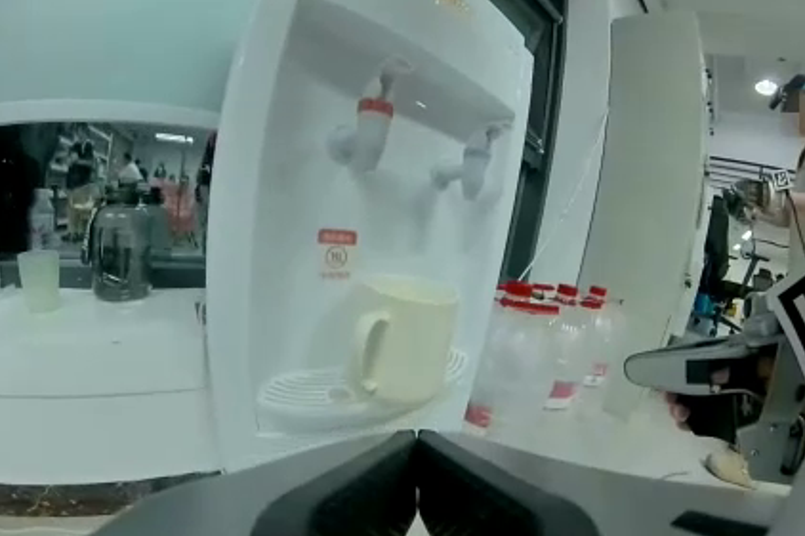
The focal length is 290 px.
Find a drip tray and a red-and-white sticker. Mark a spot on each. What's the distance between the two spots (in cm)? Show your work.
Drip tray: at (298, 397), depth ≈ 20.6 cm
Red-and-white sticker: at (338, 256), depth ≈ 24.2 cm
Gap in the image plane ≈ 11.4 cm
Depth gap = 24.2 − 20.6 = 3.6 cm
Straight-line distance = √(gap in the image plane² + depth gap²) = √(11.4² + 3.6²) = 12.0 cm
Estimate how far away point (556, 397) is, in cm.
77.3
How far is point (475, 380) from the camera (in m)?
0.613
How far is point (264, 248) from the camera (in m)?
0.193
